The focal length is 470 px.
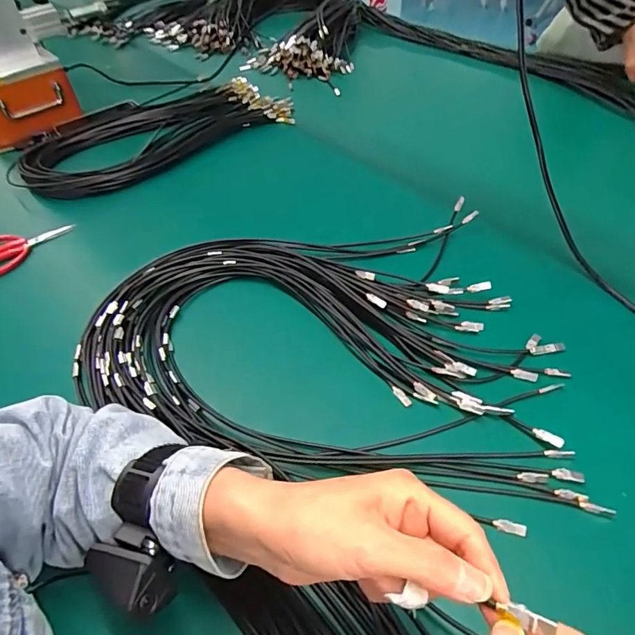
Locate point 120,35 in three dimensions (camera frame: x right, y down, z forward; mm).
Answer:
(-538, -772, 1275)

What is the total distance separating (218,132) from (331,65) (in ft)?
1.154

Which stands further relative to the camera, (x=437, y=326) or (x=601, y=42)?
(x=601, y=42)

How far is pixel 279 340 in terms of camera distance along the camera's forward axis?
633mm

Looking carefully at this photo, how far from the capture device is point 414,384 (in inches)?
18.03

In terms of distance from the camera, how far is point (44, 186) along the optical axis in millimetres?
739

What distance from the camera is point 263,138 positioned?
0.840m

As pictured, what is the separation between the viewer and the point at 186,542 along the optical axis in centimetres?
26.9

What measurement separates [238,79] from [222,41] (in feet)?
0.956

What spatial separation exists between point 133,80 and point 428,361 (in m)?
0.993

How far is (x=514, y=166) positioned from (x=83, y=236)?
86.8cm

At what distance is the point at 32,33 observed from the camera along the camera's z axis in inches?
34.76

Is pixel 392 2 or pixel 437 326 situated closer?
pixel 437 326

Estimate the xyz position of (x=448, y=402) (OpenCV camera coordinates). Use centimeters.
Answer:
(12.6, 8.1, 44.6)

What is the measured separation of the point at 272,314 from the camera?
615mm

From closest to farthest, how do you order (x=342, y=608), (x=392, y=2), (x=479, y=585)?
(x=479, y=585) → (x=342, y=608) → (x=392, y=2)

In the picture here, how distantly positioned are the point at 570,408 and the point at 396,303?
0.654 feet

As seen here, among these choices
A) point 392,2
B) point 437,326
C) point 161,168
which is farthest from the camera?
point 392,2

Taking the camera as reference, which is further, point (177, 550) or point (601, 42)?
point (601, 42)

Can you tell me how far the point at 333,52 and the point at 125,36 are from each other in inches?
24.51

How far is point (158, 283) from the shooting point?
56.8 centimetres

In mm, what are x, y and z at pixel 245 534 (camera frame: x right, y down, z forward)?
(-38, 114, 244)

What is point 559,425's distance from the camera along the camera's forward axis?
0.421 meters
